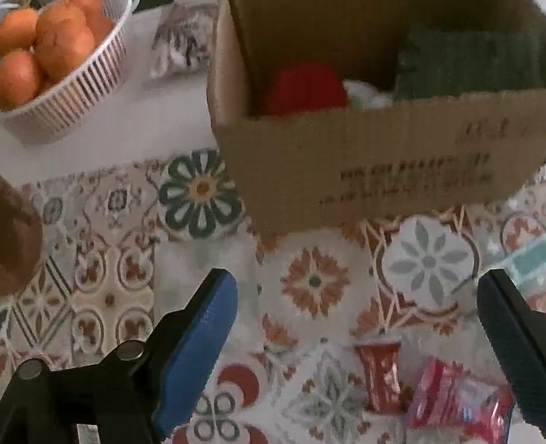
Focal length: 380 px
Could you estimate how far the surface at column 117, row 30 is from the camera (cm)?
38.2 cm

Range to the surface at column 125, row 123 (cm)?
41.2 cm

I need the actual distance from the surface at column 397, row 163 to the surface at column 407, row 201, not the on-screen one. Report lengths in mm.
63 mm

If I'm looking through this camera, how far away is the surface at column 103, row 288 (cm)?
33.1 cm

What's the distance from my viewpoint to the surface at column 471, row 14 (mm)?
264 mm

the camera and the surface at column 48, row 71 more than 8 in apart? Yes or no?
Yes

